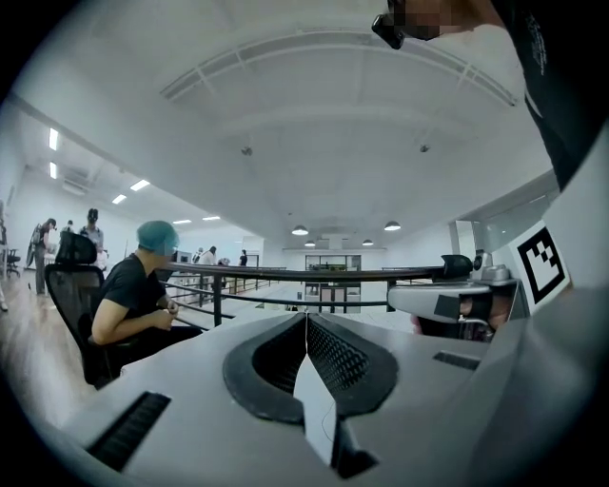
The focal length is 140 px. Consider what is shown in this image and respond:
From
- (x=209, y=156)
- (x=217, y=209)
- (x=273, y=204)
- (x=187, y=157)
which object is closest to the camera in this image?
(x=187, y=157)

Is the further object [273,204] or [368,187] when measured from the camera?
[273,204]

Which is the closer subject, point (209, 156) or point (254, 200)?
point (209, 156)

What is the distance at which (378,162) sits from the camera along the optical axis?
298.9 centimetres

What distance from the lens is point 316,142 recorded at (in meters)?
2.632

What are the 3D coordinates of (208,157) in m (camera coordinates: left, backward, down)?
(1.897, -2.274, -1.704)

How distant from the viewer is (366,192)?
4.138 m

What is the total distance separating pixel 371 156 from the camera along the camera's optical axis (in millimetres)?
2861

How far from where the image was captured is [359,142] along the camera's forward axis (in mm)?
2551

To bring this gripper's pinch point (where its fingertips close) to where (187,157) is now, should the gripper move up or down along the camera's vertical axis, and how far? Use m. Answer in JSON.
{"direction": "up", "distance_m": 1.565}

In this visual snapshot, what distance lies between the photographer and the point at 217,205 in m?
2.898

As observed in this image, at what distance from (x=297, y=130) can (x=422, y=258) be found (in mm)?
5367

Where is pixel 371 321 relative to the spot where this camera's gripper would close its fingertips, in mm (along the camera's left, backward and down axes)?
(-351, -575, 372)

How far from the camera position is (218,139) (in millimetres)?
2325

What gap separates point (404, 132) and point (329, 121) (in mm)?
1531

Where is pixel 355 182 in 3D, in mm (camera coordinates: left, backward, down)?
(-1411, -3759, -1739)

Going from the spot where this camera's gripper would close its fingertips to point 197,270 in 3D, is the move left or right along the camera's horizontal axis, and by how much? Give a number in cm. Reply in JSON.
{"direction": "left", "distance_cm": 99.8}

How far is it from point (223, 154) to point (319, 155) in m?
2.125

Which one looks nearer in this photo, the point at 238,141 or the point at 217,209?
the point at 238,141

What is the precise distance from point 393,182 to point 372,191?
0.701m

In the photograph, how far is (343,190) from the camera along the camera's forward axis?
413.7 cm

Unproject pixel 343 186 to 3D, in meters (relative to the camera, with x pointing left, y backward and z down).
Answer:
(-1.131, -3.976, -1.666)

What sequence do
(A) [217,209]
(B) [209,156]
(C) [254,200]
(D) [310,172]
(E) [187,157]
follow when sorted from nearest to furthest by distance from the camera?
(E) [187,157] → (B) [209,156] → (A) [217,209] → (D) [310,172] → (C) [254,200]

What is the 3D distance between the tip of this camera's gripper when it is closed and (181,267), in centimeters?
163.2

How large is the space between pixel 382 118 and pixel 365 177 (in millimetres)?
1697

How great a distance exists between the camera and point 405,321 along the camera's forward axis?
0.618m

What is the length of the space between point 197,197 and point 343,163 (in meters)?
3.290
